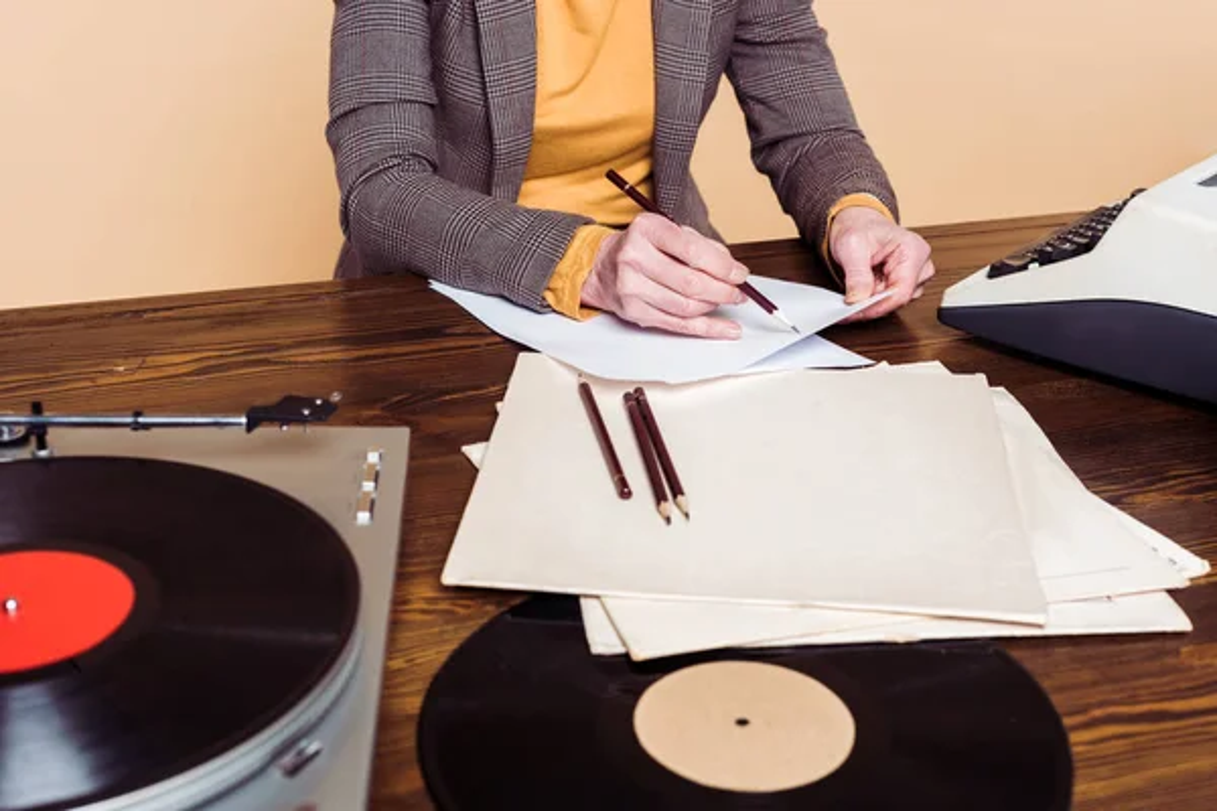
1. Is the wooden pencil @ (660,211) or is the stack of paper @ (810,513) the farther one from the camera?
wooden pencil
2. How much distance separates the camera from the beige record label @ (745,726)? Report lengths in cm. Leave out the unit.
91.3
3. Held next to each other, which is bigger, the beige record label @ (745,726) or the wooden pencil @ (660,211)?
wooden pencil
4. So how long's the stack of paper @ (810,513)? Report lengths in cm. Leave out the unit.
37.4
